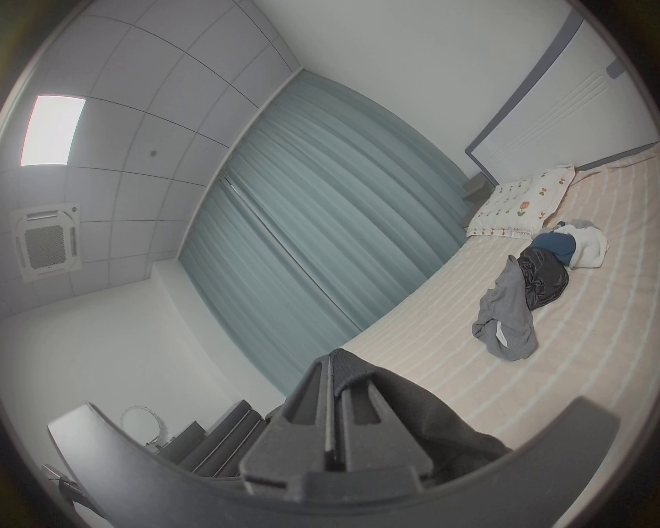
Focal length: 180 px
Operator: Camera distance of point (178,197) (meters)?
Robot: 1.74 m
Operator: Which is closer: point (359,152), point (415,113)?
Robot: point (415,113)
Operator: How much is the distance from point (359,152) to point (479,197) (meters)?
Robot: 1.11 m
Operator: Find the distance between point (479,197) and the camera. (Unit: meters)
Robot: 1.13 m
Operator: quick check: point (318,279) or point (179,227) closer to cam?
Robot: point (318,279)
